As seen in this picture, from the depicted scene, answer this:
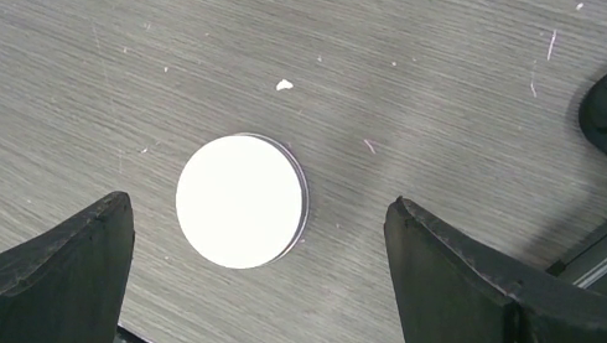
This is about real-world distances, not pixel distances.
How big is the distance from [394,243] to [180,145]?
0.234 m

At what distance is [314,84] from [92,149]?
16.2 centimetres

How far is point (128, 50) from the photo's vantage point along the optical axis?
35.7 cm

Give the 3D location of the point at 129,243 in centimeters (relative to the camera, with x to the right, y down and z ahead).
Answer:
(-4.8, 2.0, 14.5)

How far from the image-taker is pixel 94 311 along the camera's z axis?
115mm

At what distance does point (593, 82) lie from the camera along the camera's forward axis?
295mm

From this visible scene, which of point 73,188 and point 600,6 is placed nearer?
point 600,6

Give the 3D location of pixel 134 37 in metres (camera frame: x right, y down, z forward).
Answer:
(-0.116, -0.091, 0.355)

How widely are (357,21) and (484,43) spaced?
74mm

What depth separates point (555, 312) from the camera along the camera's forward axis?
0.072 metres

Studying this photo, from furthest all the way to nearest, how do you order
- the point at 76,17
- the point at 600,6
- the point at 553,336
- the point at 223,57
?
the point at 76,17 → the point at 223,57 → the point at 600,6 → the point at 553,336

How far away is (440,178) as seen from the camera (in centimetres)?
31.4

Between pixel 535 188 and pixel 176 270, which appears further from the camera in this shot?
pixel 176 270

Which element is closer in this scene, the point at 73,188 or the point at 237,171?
the point at 237,171

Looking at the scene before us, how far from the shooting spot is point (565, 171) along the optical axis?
0.299m

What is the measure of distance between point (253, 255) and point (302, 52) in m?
0.128

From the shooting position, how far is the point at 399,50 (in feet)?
1.042

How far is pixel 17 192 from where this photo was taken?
0.377m

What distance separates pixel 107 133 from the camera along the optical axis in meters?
0.361

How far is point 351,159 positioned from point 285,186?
0.043 meters

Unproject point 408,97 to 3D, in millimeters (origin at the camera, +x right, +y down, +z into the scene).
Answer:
(61, -44, 317)

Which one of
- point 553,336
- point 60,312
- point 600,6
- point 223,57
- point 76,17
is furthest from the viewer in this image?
point 76,17

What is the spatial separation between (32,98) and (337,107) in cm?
22.3
